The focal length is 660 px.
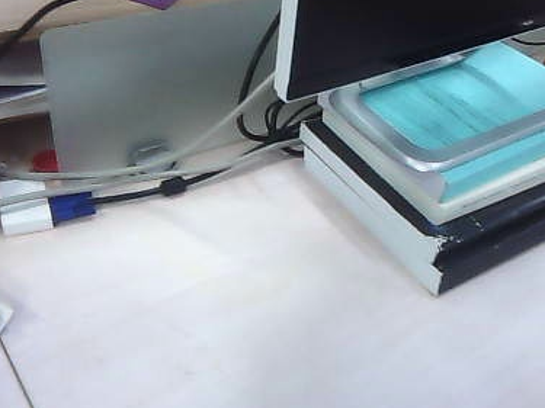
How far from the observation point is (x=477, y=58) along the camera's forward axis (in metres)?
0.712

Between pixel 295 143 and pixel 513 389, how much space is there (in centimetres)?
33.3

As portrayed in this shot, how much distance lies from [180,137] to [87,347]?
0.809 feet

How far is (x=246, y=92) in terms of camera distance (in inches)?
26.56

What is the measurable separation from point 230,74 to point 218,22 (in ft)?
0.200

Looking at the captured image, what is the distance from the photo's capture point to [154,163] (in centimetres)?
65.3

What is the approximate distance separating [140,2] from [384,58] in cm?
27.7

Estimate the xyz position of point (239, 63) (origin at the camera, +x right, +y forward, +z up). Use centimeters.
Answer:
(-3.3, 65.6, 14.0)

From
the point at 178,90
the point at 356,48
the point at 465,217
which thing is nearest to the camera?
the point at 356,48

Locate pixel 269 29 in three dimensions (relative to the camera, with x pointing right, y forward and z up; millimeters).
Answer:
(-3, 648, 171)

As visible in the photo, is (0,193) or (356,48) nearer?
(356,48)

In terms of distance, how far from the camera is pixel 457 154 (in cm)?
56.1

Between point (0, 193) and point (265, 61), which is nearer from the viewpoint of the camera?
point (0, 193)

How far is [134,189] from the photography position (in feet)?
2.096

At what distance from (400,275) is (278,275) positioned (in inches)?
4.40

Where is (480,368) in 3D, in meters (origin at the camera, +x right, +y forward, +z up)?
(0.167, 0.522, -0.132)

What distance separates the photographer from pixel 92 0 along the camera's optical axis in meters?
0.638

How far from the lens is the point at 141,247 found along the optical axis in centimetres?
58.9

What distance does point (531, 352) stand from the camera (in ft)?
1.769

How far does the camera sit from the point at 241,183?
0.669 meters

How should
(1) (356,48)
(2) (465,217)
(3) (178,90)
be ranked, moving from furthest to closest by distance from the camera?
(3) (178,90), (2) (465,217), (1) (356,48)

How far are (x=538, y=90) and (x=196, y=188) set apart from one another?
36.9cm

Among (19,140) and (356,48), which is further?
(19,140)
